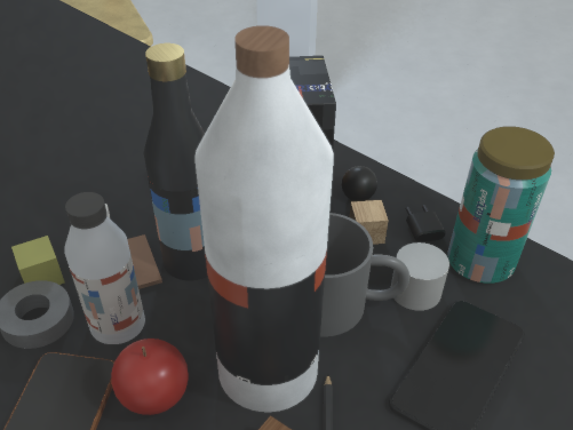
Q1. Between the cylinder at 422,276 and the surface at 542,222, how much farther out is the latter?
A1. Around 138.7 cm

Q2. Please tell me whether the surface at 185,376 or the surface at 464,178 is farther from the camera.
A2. The surface at 464,178

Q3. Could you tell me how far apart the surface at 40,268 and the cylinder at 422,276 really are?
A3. Around 36.3 cm

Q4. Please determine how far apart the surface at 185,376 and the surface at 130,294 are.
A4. Around 9.2 cm

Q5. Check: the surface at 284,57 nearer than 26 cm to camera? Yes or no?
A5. No

